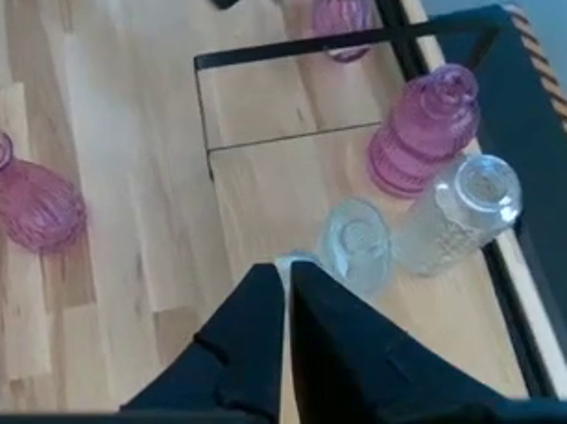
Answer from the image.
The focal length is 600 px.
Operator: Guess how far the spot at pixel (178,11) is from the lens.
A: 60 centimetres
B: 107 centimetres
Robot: A
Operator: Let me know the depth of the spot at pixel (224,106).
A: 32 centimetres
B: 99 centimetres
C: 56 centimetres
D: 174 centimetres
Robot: C
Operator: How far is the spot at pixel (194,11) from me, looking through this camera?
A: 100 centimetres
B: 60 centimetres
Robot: B
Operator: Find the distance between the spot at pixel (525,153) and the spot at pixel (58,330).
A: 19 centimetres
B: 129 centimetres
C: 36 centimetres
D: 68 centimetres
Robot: B
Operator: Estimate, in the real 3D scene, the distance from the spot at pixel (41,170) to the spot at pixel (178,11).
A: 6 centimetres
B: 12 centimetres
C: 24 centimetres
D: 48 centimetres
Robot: C
